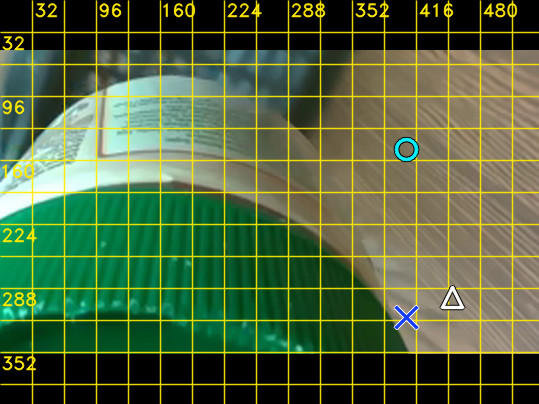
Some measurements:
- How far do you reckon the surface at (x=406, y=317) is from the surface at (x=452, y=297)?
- 0.043 metres.
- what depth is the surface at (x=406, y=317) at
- 0.497 metres.
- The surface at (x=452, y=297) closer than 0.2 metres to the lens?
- No.
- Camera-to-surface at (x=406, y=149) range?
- 0.539 metres.
